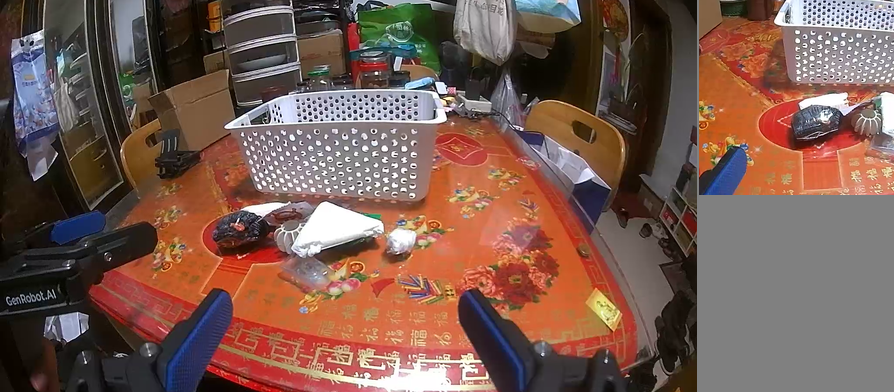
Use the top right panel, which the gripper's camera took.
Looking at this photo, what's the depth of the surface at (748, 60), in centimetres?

46.8 centimetres.

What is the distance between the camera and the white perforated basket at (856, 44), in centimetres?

30.4 centimetres.

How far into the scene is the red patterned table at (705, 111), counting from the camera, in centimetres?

34.4 centimetres.

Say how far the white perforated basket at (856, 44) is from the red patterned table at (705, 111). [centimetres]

28.0 centimetres.

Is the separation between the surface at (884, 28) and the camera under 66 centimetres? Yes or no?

Yes.

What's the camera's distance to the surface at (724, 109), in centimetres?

34.6 centimetres.

